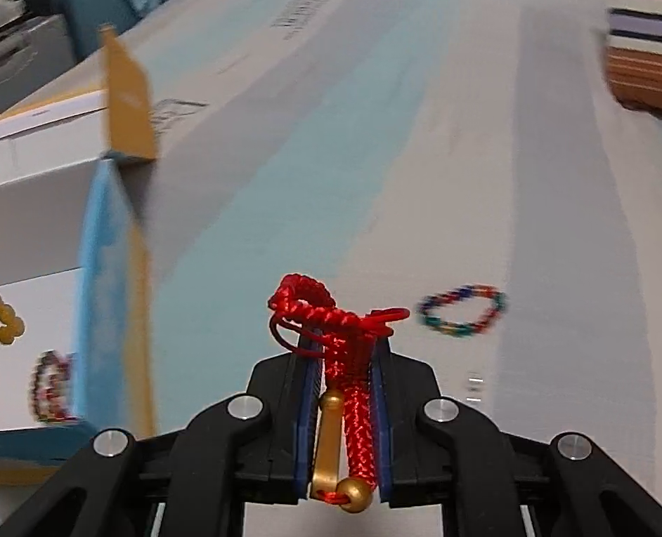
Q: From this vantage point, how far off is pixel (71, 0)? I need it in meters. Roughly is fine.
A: about 0.82 m
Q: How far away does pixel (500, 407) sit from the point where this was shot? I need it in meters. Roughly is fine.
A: about 0.29 m
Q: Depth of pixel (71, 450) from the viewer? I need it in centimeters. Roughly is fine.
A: about 20 cm
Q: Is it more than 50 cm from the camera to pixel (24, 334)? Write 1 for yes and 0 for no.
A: 0
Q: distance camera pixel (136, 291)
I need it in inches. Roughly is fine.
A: about 14 in
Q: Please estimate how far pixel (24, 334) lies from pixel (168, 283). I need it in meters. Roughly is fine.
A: about 0.16 m
